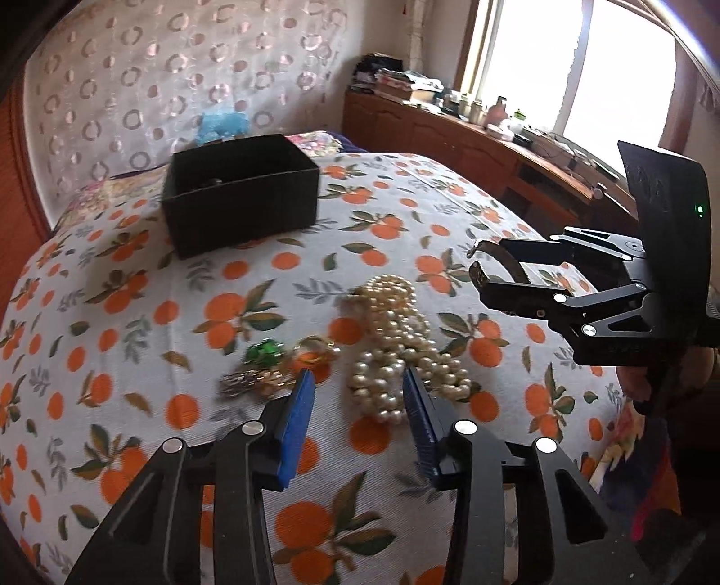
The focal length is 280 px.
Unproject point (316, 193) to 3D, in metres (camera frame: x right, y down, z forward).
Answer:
(-0.036, -0.092, 0.212)

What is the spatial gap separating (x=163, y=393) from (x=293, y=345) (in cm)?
8.5

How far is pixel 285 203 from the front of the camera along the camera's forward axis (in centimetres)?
20.4

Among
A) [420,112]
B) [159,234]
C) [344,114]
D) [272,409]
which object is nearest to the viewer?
[272,409]

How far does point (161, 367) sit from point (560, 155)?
1713 mm

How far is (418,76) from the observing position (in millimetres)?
1330

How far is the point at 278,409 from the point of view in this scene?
87mm

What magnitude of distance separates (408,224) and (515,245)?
11.5cm

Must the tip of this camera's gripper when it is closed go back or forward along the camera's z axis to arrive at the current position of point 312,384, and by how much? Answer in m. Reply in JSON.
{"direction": "back", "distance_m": 0.020}

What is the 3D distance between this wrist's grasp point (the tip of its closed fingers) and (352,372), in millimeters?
23

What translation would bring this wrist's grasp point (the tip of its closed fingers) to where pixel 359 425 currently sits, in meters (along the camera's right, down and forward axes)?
(0.000, 0.027, 0.003)

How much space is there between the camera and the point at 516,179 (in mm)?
1040

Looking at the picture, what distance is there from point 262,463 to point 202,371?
0.310 ft

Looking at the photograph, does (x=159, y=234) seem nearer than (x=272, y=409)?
No

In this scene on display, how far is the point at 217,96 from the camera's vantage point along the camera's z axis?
1288 millimetres

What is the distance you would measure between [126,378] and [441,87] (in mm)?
2062

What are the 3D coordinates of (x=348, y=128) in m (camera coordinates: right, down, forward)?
(-0.084, -1.428, 1.890)

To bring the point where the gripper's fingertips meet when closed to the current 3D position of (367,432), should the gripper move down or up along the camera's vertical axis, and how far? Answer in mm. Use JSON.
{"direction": "down", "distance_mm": 30}

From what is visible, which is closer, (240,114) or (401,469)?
(401,469)

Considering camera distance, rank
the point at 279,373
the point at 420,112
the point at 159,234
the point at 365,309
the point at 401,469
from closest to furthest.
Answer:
the point at 401,469 < the point at 279,373 < the point at 365,309 < the point at 159,234 < the point at 420,112

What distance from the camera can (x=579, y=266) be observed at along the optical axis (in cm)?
16.0

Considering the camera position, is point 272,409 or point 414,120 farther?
point 414,120

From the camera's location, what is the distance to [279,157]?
0.893 feet

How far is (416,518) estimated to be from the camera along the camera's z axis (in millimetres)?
103

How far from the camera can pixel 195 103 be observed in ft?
4.04

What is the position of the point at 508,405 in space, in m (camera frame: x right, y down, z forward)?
(0.095, 0.064, 0.151)

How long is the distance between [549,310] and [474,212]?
0.24m
